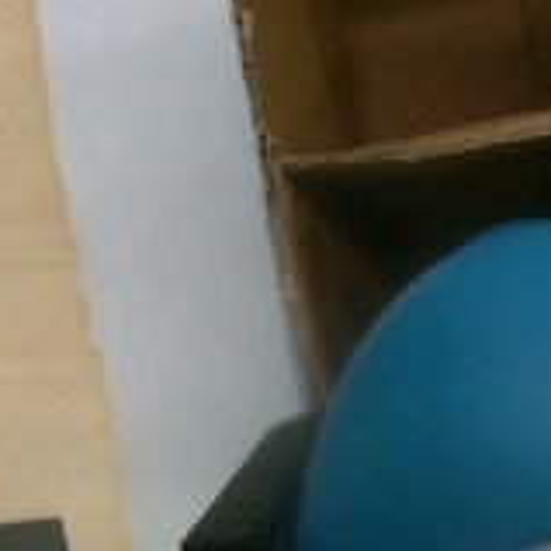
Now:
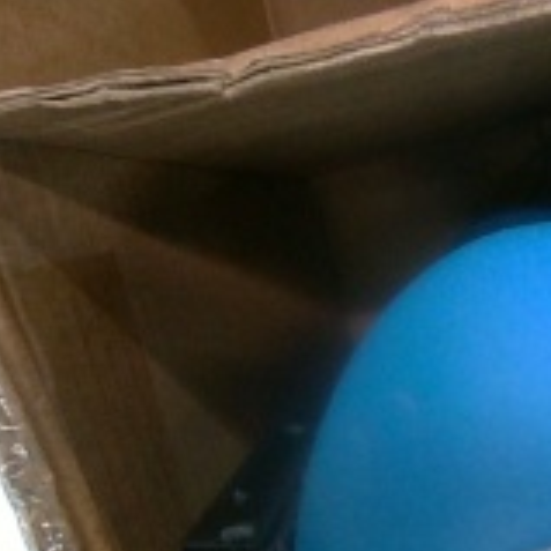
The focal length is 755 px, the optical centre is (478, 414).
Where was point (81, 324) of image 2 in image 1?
[312, 263]
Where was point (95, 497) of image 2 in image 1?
[319, 345]
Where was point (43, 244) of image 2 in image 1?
[303, 222]
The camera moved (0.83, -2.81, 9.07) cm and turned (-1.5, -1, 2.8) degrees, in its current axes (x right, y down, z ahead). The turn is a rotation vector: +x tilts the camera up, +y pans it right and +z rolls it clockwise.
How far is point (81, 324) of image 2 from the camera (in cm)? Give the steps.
Match in image 1: (312, 263)
Lens distortion: small
Corrected for the turn = (312, 263) rotated by (1.5, 1, -2.8) degrees = (317, 251)
Disparity in x = 317 - 81 = 236 px
Pixels from centre = 317 - 478 = -161 px
Depth = (focal length * move right - pixels from centre * move ahead) / disparity = (755 * 0.83 - (-161) * 9.07) / 236 = (626.65 - (-1460.27)) / 236 = 2086.92 / 236 = 8.8 cm
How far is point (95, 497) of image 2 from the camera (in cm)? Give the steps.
Match in image 1: (319, 345)
Lens distortion: small
Corrected for the turn = (319, 345) rotated by (1.5, 1, -2.8) degrees = (329, 333)
Disparity in x = 329 - 95 = 234 px
Pixels from centre = 329 - 478 = -149 px
Depth = (focal length * move right - pixels from centre * move ahead) / disparity = (755 * 0.83 - (-149) * 9.07) / 234 = (626.65 - (-1351.43)) / 234 = 1978.08 / 234 = 8.5 cm
